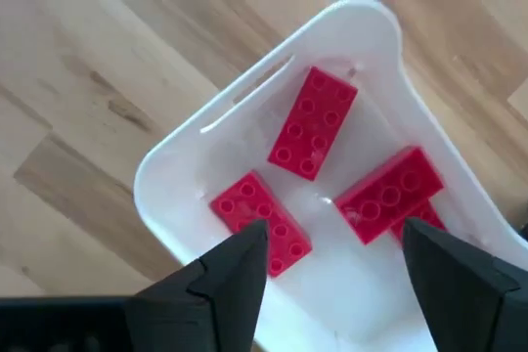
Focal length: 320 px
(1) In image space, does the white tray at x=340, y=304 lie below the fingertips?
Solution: yes
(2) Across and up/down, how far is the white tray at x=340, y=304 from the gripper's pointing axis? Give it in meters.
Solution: 0.013 meters to the right, 0.114 meters down
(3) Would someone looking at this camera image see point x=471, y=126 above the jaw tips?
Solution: yes
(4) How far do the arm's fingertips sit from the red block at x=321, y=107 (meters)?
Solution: 0.103 meters
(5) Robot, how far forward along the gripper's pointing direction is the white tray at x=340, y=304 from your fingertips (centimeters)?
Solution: 9.0 centimeters
